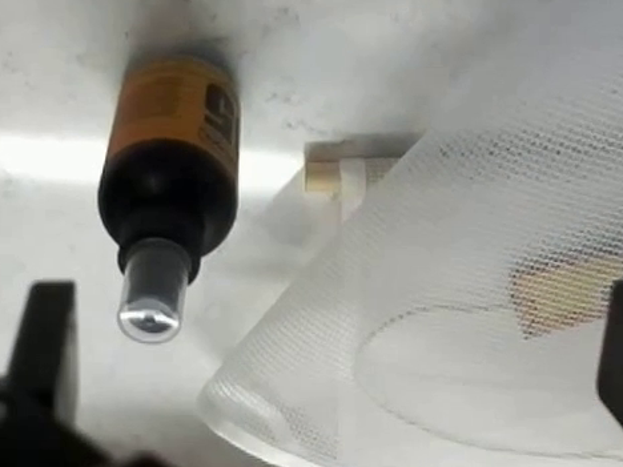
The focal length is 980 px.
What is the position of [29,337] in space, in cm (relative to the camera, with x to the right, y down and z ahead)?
(-3.9, 1.5, 13.3)

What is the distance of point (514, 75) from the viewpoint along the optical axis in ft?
1.259

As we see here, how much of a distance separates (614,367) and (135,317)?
0.525 ft

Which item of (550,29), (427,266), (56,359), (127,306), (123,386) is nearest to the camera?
(56,359)

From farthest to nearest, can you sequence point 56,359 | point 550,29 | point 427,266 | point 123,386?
point 123,386 > point 427,266 > point 550,29 > point 56,359

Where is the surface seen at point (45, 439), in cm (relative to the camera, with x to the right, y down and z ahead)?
(-3.0, 2.3, 10.8)

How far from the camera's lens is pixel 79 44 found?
0.370 metres

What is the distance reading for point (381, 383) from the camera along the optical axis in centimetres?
48.0

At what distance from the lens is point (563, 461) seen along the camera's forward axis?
19.36 inches

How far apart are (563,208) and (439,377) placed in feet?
0.351

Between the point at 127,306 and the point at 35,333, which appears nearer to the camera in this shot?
the point at 35,333

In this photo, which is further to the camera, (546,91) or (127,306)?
(546,91)

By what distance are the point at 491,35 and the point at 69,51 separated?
0.525ft

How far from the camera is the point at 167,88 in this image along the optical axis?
0.349 meters

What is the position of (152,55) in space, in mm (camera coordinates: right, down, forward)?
(-62, -70, 375)

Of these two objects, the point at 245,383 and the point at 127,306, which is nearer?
the point at 127,306

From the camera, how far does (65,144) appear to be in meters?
0.400

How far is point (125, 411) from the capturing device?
1.680 ft

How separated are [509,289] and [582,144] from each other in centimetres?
7.7

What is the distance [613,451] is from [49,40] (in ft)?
1.058

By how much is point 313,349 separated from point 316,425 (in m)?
0.044

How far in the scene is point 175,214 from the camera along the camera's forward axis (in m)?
0.313

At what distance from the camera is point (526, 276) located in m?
0.440
